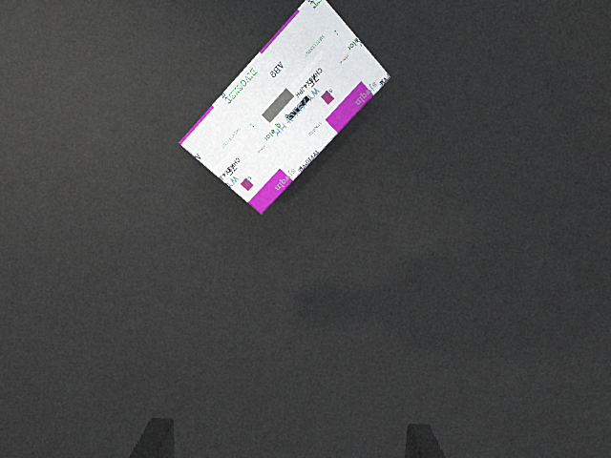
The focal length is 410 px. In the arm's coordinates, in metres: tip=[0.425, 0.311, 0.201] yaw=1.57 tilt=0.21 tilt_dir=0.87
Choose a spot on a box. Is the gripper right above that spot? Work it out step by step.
Box: pixel (286, 105)
Spot straight below the gripper: (261, 281)
Offset right in the image ≈ 0.008 m
Offset up in the image ≈ 0.104 m
Image right, in the arm's axes = (cos(yaw), sin(yaw)) = (cos(1.57), sin(1.57)) = (0.001, 1.000)
Image up, in the arm's axes = (-sin(yaw), cos(yaw)) = (-1.000, 0.001)
Move = offset right × image right + offset up × image up = 0.008 × (0.001, 1.000) + 0.104 × (-1.000, 0.001) = (-0.104, 0.008) m
Goal = tip + move = (0.425, 0.311) + (-0.104, 0.008) = (0.321, 0.319) m
Distance to move = √((-0.104)² + 0.008²) = 0.104 m
Lined up (within 0.02 m)? 0.104 ≥ 0.02, so no
